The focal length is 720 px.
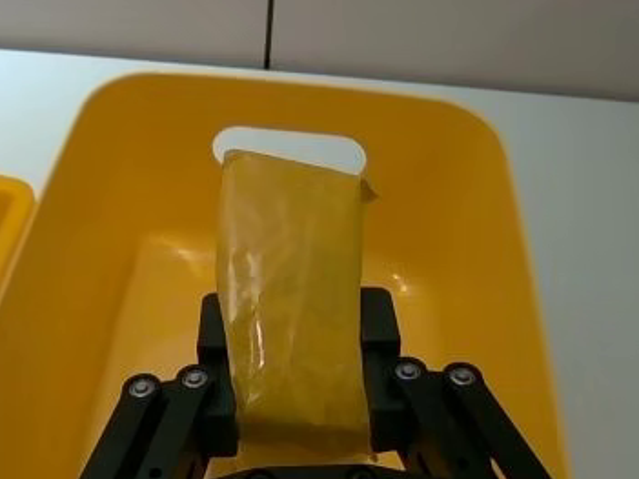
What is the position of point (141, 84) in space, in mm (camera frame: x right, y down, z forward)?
(-86, -75, 340)

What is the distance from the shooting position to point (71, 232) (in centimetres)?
31.6

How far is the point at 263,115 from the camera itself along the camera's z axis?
0.357 meters

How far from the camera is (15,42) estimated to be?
52.8 cm

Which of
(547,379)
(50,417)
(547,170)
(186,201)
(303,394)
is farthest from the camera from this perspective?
(547,170)

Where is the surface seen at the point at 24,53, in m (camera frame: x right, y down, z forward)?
(-0.220, -0.139, 0.519)

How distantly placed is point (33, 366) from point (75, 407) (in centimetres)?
5.6

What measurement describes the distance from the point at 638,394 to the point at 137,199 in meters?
0.282

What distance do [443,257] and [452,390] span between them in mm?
245

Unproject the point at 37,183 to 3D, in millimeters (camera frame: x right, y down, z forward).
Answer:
(-178, -36, 439)

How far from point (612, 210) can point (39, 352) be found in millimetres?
347

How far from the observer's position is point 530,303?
28.2 centimetres

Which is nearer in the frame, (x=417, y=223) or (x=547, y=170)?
(x=417, y=223)

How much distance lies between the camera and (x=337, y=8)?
0.483m

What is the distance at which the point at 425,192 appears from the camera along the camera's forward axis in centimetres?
38.5

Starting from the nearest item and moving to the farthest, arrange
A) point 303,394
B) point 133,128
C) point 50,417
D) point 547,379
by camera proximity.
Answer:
point 303,394, point 547,379, point 50,417, point 133,128

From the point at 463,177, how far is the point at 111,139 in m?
0.176

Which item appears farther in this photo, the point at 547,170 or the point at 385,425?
the point at 547,170

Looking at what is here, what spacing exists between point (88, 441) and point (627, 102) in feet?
1.363

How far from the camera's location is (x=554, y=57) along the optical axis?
0.491 m

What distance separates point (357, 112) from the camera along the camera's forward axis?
1.167 feet

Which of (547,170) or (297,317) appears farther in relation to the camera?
(547,170)

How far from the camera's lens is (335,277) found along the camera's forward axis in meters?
0.162
